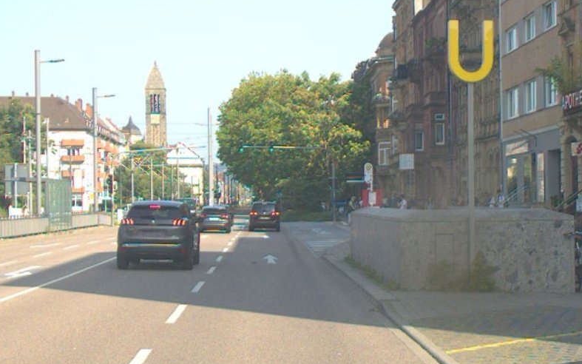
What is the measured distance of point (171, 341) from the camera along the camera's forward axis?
13.4 meters

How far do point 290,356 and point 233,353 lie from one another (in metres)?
0.60

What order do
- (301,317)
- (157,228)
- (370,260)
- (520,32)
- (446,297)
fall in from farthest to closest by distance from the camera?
(520,32) → (157,228) → (370,260) → (446,297) → (301,317)

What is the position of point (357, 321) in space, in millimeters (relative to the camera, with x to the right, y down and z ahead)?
(908, 1805, 16175)

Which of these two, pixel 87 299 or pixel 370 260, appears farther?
pixel 370 260

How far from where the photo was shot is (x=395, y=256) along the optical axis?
2149 centimetres

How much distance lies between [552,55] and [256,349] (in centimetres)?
4455

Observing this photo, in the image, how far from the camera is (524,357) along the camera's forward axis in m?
11.8

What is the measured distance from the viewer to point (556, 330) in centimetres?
1438

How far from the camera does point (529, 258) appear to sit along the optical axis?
2065cm

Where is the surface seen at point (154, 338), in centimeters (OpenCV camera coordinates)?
(-156, 172, 1376)

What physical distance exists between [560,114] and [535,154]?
581cm

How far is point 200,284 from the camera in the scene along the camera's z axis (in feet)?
77.3

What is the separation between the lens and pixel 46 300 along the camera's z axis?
19320 mm

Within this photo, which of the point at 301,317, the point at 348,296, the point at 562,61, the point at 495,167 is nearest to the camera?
the point at 301,317

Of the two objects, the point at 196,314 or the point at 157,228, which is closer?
the point at 196,314

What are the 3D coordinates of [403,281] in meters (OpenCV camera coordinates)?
(1.93, 1.63, 20.47)

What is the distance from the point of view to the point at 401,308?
56.4 ft

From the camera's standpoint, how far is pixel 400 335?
1410 centimetres

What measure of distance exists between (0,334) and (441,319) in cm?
562

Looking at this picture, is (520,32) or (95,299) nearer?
(95,299)

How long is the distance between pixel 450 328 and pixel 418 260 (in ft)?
19.6

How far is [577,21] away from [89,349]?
133ft
